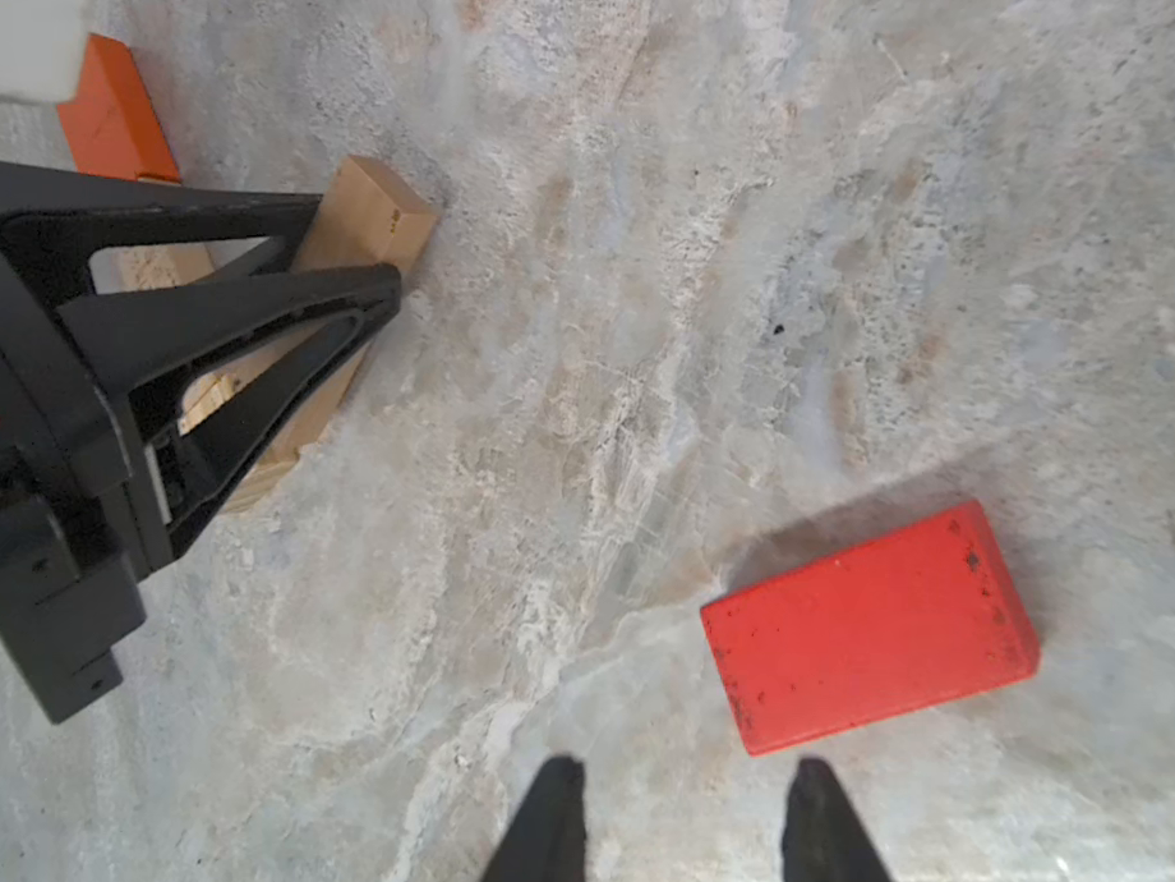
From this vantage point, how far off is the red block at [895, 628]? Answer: Depth: 16.5 cm.
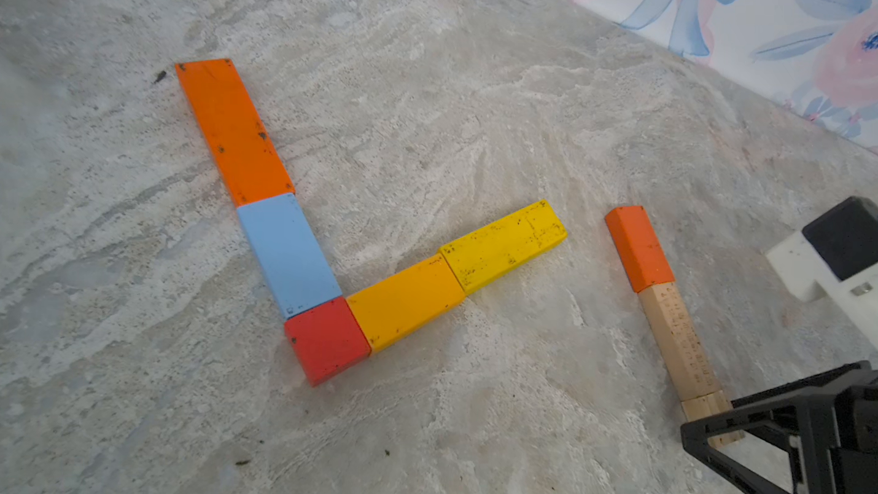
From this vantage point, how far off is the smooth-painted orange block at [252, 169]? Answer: Depth: 21.4 cm.
